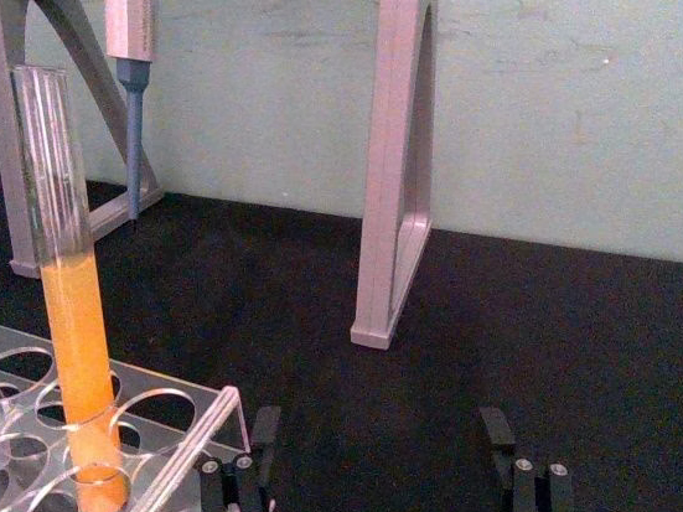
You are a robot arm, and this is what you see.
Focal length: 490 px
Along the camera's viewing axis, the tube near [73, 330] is 185mm out.
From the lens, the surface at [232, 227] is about 460mm away.
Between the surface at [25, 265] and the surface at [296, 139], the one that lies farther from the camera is the surface at [296, 139].
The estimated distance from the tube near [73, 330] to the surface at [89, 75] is 313mm.
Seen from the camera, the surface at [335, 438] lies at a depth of 258mm.
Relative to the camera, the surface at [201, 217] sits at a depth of 478mm.
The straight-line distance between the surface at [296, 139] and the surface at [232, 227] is 102mm.
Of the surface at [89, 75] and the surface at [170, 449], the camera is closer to the surface at [170, 449].
